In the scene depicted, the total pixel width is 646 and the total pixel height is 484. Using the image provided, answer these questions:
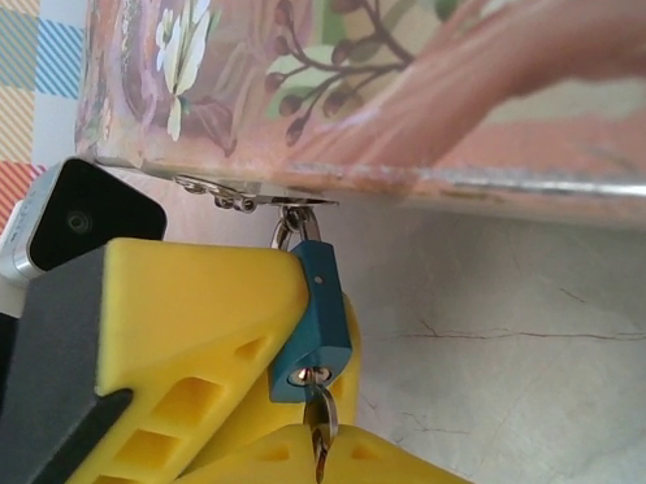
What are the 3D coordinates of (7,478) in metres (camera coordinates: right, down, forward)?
(-0.053, 0.040, 0.082)

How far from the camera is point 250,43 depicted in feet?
0.25

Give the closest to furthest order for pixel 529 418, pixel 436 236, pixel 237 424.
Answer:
pixel 237 424 < pixel 529 418 < pixel 436 236

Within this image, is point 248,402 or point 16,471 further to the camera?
point 248,402

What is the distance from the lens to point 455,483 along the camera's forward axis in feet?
0.23

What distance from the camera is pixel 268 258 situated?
9.7 centimetres

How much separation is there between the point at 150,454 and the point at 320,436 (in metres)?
0.03

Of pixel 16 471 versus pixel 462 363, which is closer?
pixel 16 471

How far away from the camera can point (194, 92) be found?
3.71 inches

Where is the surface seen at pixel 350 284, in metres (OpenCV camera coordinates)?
(0.010, 0.016, 0.190)

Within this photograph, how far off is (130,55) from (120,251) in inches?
2.50

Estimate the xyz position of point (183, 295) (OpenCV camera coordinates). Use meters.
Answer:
(-0.024, 0.009, 0.088)

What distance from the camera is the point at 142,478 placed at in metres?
0.09

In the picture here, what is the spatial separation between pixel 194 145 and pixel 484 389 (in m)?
0.10

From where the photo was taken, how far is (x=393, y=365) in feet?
0.55

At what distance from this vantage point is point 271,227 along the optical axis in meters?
0.24

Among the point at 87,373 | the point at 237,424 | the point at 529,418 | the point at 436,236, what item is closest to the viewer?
the point at 87,373

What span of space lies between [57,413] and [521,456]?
4.21 inches

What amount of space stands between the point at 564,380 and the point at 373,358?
0.228 feet

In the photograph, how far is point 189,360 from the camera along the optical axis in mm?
82

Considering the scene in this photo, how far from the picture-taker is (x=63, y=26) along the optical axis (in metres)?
0.62

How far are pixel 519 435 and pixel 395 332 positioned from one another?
2.02 inches
